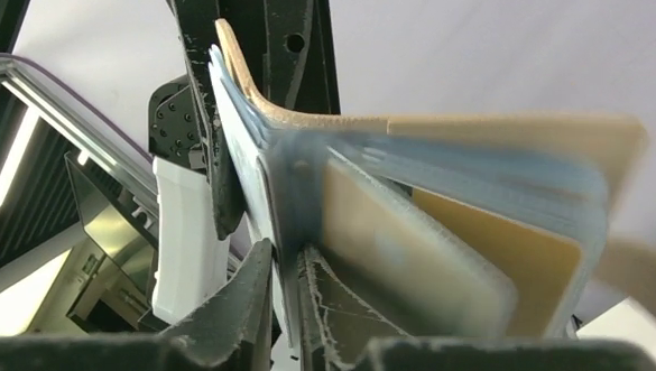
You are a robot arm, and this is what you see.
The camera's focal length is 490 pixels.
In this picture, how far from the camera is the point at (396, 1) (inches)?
23.8 in or so.

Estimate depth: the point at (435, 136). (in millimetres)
Somewhere near 130 mm.

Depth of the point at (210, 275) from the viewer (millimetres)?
Depth: 425 mm.

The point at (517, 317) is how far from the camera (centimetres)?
Roughly 12.9 cm.

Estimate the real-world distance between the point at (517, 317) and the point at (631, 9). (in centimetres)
Just about 55.8 cm.

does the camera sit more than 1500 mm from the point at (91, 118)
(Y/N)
N

